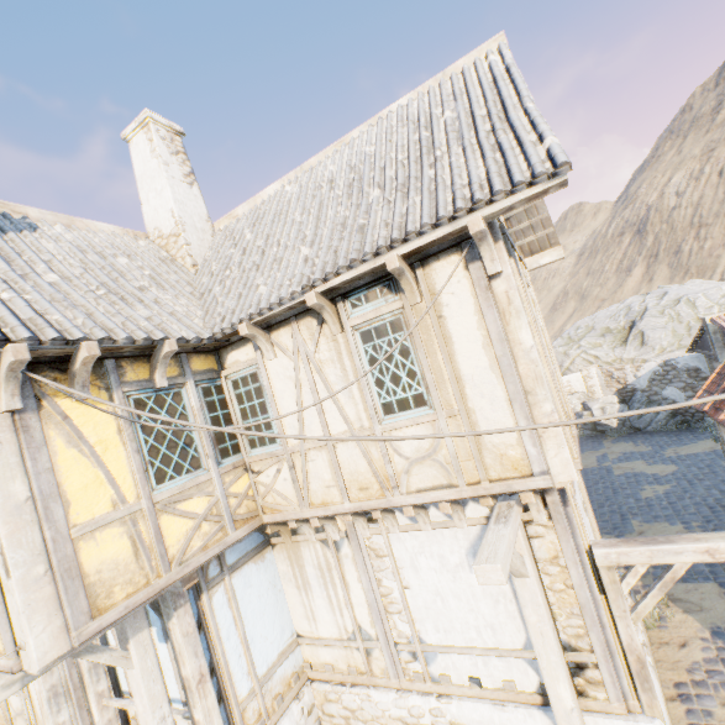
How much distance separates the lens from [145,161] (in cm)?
833

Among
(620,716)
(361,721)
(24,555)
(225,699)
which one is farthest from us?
(361,721)

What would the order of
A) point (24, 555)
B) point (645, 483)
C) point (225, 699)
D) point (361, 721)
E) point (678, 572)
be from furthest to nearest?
point (645, 483), point (361, 721), point (225, 699), point (678, 572), point (24, 555)

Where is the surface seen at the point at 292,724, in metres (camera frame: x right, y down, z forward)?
(-1.11, 5.68, 6.07)

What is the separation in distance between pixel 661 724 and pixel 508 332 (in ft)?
15.8

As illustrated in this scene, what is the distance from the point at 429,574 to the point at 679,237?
6136 cm

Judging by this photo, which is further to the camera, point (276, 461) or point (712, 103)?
point (712, 103)

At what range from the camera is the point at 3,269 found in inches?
186

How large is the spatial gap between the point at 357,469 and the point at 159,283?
4632mm

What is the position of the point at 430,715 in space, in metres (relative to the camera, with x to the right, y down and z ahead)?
(0.98, 5.11, 5.63)

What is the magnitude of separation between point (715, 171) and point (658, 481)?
191 feet

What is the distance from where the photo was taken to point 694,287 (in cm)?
2567

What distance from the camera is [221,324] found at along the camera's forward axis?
582cm

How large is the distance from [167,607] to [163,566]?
1031 millimetres

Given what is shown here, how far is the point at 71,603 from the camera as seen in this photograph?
3812 mm

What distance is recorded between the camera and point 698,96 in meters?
72.9

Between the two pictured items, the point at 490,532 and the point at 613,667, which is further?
the point at 613,667

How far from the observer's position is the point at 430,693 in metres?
5.77

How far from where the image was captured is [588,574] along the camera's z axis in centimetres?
477

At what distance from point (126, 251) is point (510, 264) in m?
6.58

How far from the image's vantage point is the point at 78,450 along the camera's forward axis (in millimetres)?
4298

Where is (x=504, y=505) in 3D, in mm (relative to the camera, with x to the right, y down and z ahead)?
(1724, 1748, 4809)

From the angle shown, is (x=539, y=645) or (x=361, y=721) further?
(x=361, y=721)
